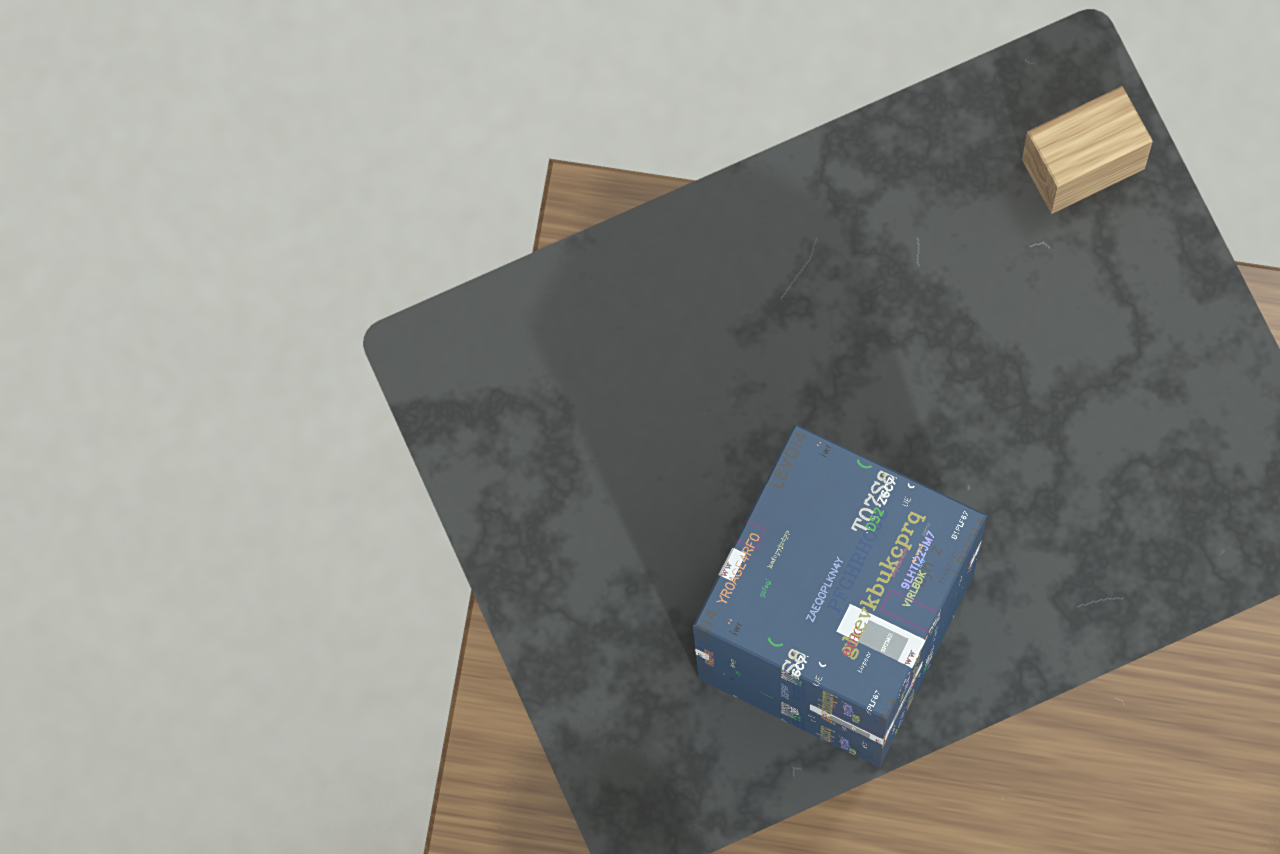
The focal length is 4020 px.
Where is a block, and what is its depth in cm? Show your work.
Pixel: (1086, 149)
Edge pixels: (1031, 176), (1142, 123)
Size in pixels = sqrt((1142 - 1031)^2 + (176 - 123)^2) = 123 px
Actual size: about 4.5 cm
Depth = focal length * actual size / size in pixels = 4020 * 4.5 / 123 = 147.1 cm
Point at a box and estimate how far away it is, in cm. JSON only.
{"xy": [837, 594], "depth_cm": 133.6}
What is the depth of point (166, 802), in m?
2.175
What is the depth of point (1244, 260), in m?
2.228
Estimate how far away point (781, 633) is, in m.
1.333
